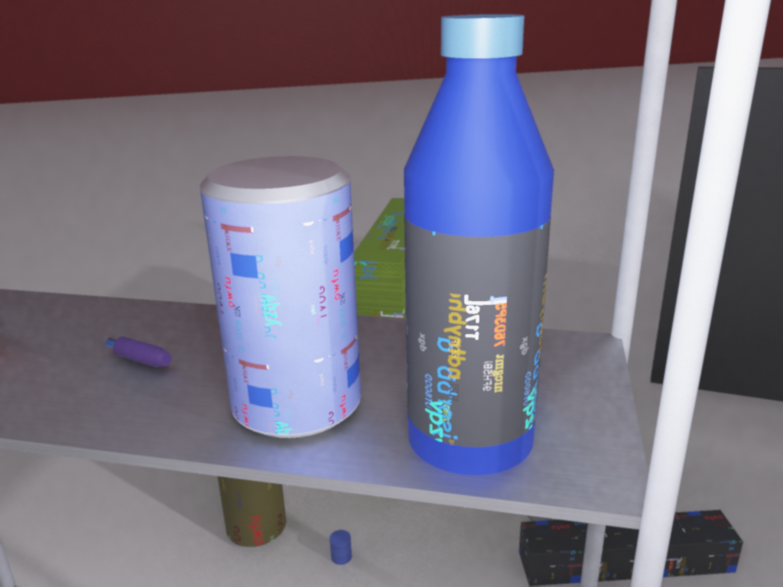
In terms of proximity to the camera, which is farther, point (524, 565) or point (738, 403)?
point (738, 403)

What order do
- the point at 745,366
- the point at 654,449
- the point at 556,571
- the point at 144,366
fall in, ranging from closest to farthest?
the point at 654,449 → the point at 144,366 → the point at 556,571 → the point at 745,366

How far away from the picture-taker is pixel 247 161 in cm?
32.2

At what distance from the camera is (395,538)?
27.44 inches

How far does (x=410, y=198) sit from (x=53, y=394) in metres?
0.232

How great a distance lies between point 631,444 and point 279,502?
453 mm

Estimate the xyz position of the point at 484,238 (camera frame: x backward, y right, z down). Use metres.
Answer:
(-0.255, 0.034, -0.020)

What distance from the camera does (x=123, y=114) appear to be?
3.114 metres

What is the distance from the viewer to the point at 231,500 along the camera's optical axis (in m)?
0.662

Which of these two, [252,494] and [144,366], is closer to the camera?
[144,366]

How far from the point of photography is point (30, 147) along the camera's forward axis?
8.206ft

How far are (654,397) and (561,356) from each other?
1.952 ft

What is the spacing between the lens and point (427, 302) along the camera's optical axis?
0.903ft

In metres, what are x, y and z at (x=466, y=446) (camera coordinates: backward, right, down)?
(-0.294, 0.032, 0.066)

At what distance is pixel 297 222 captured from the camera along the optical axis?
0.926 ft

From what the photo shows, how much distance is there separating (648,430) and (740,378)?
0.426ft

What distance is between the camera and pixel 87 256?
145.8cm
